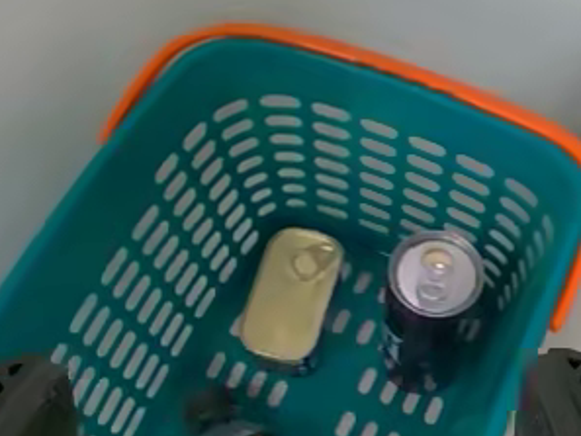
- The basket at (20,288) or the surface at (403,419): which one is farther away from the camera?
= surface at (403,419)
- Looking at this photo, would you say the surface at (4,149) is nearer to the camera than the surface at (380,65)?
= No.
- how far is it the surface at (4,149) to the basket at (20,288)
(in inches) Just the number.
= 7.9
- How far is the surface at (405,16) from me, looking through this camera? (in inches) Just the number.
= 24.7
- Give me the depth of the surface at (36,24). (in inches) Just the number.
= 22.1
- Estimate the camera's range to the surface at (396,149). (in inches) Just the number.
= 20.3
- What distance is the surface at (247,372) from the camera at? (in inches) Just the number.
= 22.6
